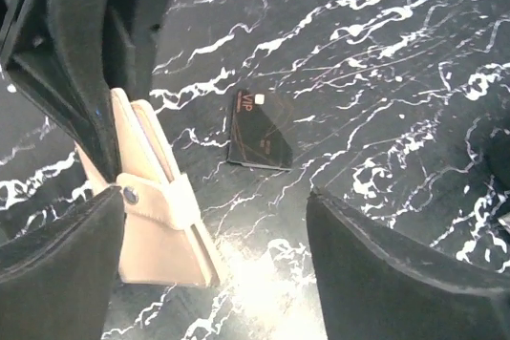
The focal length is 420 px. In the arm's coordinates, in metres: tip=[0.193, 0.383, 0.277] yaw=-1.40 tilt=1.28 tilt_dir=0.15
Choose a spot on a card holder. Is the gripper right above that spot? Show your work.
Card holder: at (159, 223)
Where the gripper would land: (205, 226)
Gap right in the image ≈ -0.023 m
Gap up in the image ≈ 0.003 m
Image right, in the arm's axes = (cos(yaw), sin(yaw)) = (cos(-1.40), sin(-1.40)) = (0.170, -0.985)
Image up, in the arm's axes = (-sin(yaw), cos(yaw)) = (0.985, 0.170)
Move = gap right × image right + gap up × image up = -0.023 × (0.170, -0.985) + 0.003 × (0.985, 0.170) = (-0.001, 0.023) m
New position = tip + move = (0.193, 0.383) + (-0.001, 0.023) = (0.192, 0.406) m
Distance to move = √((-0.001)² + 0.023²) = 0.023 m
Lined up (within 0.02 m)? 0.023 ≥ 0.02, so no
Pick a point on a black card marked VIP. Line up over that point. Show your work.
Black card marked VIP: at (260, 131)
Where the gripper would land: (205, 226)
Gap right in the image ≈ 0.068 m
Gap up in the image ≈ 0.141 m
Image right, in the arm's axes = (cos(yaw), sin(yaw)) = (cos(-1.40), sin(-1.40)) = (0.170, -0.985)
Image up, in the arm's axes = (-sin(yaw), cos(yaw)) = (0.985, 0.170)
Move = gap right × image right + gap up × image up = 0.068 × (0.170, -0.985) + 0.141 × (0.985, 0.170) = (0.150, -0.043) m
New position = tip + move = (0.193, 0.383) + (0.150, -0.043) = (0.343, 0.340) m
Distance to move = √(0.150² + (-0.043)²) = 0.156 m
Lined up to begin with (within 0.02 m)? 0.156 ≥ 0.02, so no
